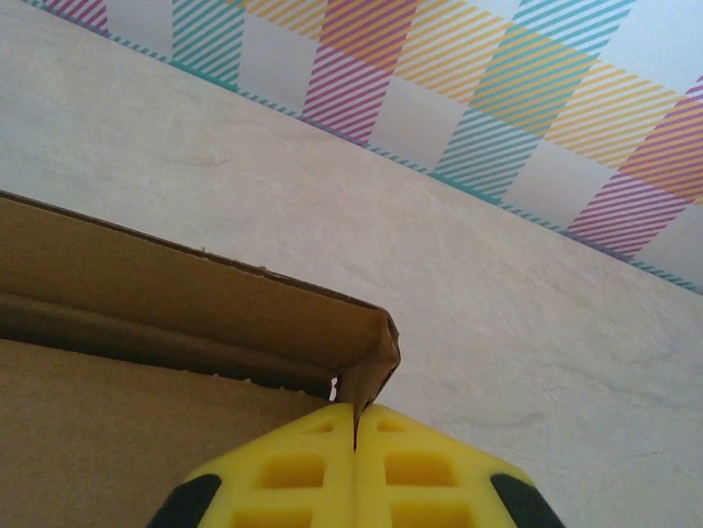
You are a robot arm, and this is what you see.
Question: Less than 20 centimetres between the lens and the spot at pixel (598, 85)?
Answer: No

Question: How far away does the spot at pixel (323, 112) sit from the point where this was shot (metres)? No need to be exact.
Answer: 0.51 metres

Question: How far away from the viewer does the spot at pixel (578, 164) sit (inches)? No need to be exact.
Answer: 18 inches

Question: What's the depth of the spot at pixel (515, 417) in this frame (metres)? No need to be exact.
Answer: 0.32 metres

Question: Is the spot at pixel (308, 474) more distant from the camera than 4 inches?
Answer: No

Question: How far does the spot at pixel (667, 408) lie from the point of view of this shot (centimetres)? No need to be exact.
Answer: 36 centimetres

